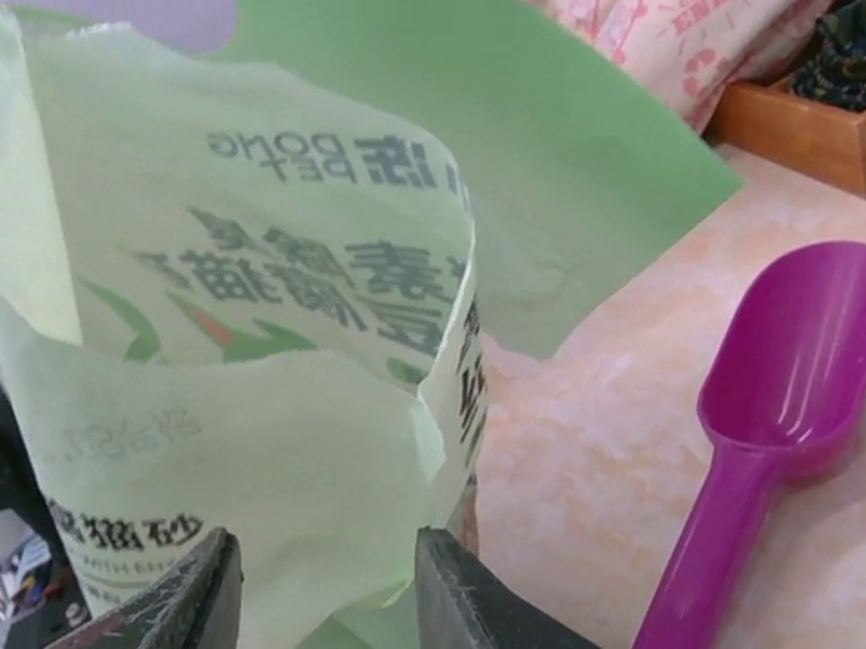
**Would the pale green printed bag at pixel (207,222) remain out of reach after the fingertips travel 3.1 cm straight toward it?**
yes

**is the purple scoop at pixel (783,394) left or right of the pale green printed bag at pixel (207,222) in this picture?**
right

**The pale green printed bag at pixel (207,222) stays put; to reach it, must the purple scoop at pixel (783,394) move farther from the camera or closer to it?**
closer

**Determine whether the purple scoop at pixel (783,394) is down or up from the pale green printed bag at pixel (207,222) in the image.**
down

